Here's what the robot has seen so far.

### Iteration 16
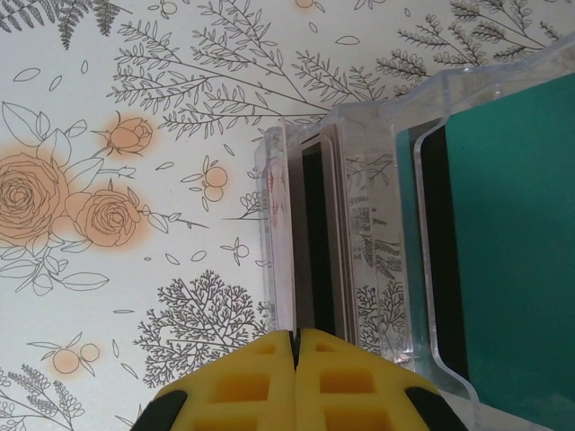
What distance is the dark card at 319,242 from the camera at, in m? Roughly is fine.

Roughly 0.11 m.


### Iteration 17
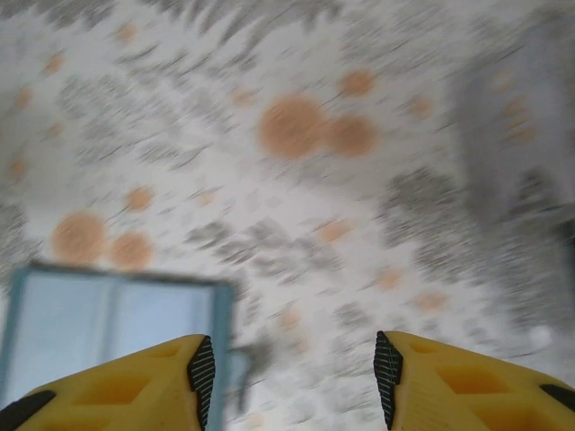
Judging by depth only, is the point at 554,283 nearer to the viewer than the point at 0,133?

Yep.

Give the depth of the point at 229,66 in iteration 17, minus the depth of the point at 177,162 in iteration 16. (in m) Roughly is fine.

0.09 m.

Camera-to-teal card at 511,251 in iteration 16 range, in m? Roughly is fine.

Roughly 0.09 m.

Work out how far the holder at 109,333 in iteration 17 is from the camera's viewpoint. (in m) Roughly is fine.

Roughly 0.23 m.

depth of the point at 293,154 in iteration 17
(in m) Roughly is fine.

Roughly 0.24 m.

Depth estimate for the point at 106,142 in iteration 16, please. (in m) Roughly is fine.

Roughly 0.16 m.

